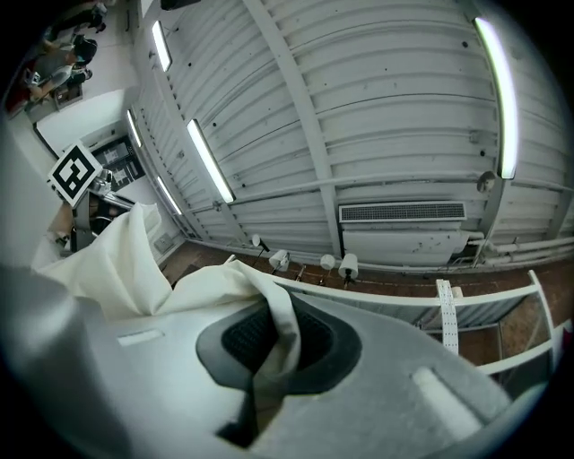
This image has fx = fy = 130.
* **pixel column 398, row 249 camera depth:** 1.14 metres
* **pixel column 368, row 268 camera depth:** 1.38 metres
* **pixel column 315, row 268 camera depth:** 1.83 metres
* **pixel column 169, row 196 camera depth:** 2.84 metres
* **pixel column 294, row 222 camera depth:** 2.04 metres
